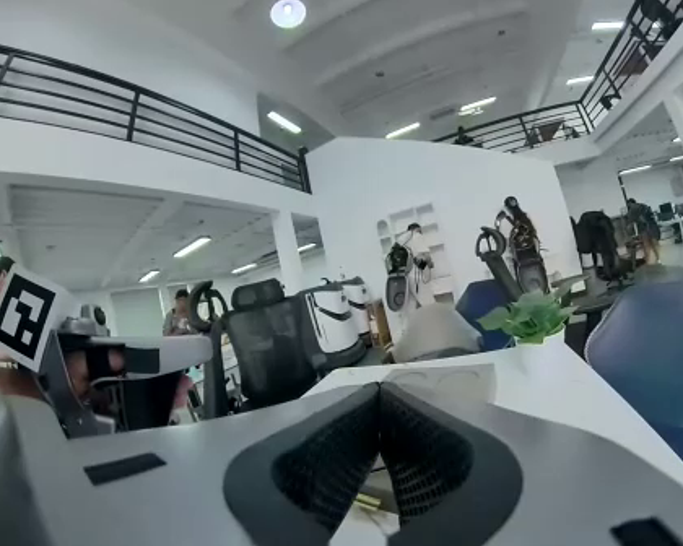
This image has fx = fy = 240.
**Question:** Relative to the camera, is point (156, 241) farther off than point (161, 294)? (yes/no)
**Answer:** No

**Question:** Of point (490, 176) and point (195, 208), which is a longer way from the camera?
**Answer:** Point (195, 208)

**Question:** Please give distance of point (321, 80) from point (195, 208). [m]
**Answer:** About 4.27 metres

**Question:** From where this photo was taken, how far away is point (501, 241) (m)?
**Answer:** About 0.96 metres

